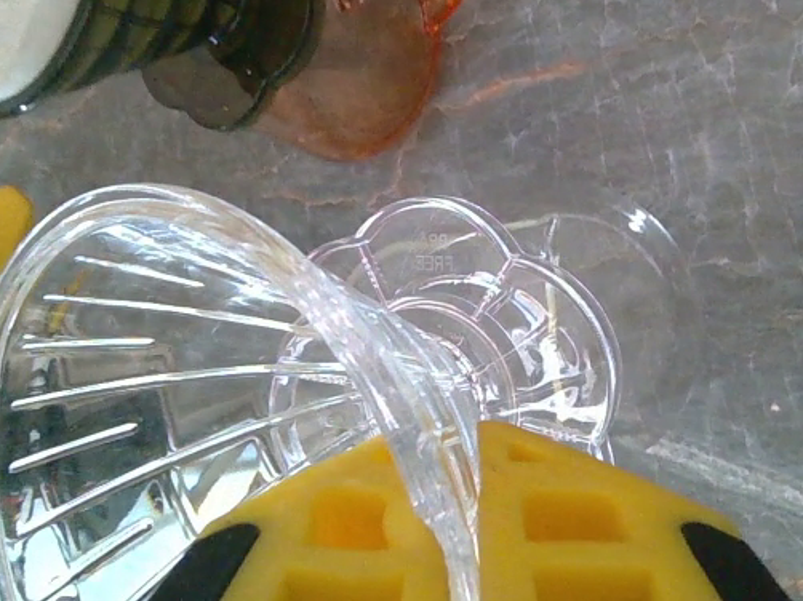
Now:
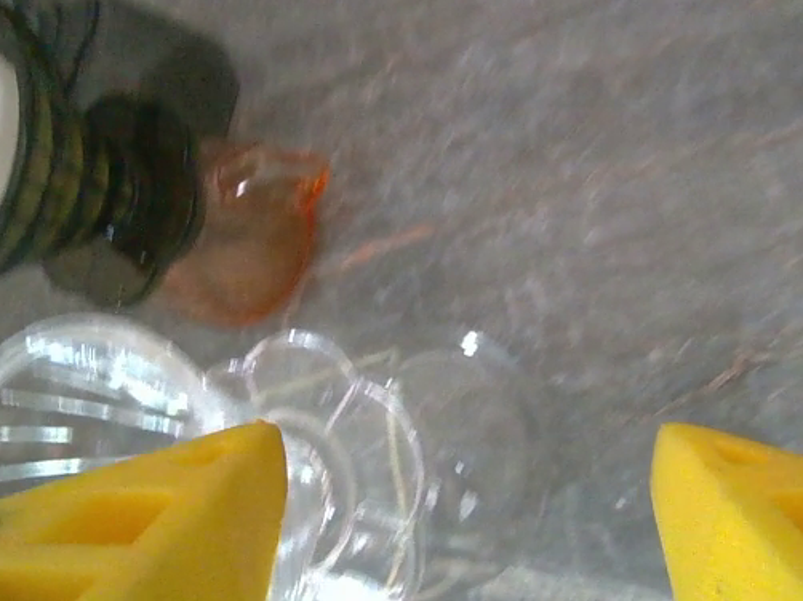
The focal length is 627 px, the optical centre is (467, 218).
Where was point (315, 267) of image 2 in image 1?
[437, 101]
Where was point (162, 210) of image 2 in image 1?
[273, 15]
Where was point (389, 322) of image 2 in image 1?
[519, 171]
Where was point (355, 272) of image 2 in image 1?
[484, 110]
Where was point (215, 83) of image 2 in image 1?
out of view
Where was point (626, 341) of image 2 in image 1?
out of view
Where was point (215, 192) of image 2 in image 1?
out of view
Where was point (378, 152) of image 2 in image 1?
out of view
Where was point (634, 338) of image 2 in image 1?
out of view
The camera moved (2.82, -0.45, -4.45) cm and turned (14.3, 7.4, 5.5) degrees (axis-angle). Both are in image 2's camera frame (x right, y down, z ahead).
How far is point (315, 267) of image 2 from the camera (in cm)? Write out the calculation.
In image 1: (437, 101)
Lens distortion: small
Without the rotation = (437, 101) rotated by (-14.3, -7.4, -5.5) degrees = (352, 266)
Disparity in x = 352 - 315 = 37 px
Pixels from centre = 352 - 467 = -115 px
Depth = (focal length × move right - pixels from centre × move ahead) / disparity = (627 × 2.82 - (-115) × (-4.45)) / 37 = (1768.14 - 511.75) / 37 = 1256.39 / 37 = 34.0 cm
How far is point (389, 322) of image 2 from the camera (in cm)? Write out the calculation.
In image 1: (519, 171)
Lens distortion: small
Without the rotation = (519, 171) rotated by (-14.3, -7.4, -5.5) degrees = (441, 328)
Disparity in x = 441 - 389 = 52 px
Pixels from centre = 441 - 467 = -26 px
Depth = (focal length × move right - pixels from centre × move ahead) / disparity = (627 × 2.82 - (-26) × (-4.45)) / 52 = (1768.14 - 115.7) / 52 = 1652.44 / 52 = 31.8 cm
